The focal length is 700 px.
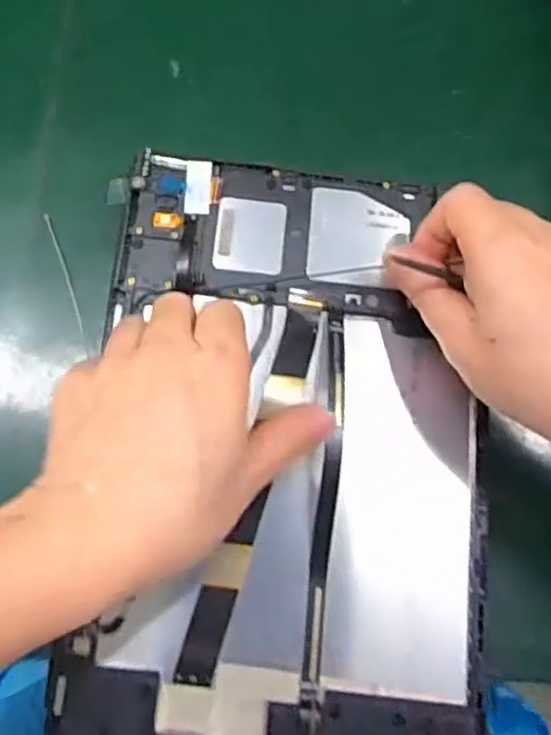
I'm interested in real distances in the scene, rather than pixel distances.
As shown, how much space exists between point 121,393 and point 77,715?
0.118 metres

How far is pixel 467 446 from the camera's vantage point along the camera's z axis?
0.279 metres

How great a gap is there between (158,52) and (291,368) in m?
0.196

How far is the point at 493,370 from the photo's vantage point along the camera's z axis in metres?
0.234

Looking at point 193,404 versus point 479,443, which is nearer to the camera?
point 193,404

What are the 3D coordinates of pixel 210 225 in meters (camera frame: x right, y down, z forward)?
(-0.027, -0.058, 0.283)

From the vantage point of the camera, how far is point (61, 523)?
7.24 inches

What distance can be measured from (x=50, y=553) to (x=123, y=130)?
0.245 metres

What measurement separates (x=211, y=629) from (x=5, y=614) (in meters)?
0.099

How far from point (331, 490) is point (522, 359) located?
0.264 ft

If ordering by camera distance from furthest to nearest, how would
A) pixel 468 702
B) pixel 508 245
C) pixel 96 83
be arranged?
pixel 96 83 → pixel 468 702 → pixel 508 245

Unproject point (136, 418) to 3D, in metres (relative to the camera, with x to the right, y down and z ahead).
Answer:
(-0.041, 0.015, 0.203)

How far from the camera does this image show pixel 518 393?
231 mm

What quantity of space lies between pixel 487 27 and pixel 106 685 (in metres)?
0.350

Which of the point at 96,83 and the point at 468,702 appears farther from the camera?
the point at 96,83

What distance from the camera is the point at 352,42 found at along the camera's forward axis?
37.3cm

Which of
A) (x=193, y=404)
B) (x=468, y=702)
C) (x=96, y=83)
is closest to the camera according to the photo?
(x=193, y=404)

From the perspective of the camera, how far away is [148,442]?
199 millimetres

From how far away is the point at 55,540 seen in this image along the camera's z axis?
0.181 meters

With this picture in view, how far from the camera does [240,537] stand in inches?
10.27

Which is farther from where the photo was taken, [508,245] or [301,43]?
[301,43]

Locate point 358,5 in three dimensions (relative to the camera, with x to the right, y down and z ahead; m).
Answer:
(0.044, -0.194, 0.368)

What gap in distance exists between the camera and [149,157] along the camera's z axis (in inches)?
11.16
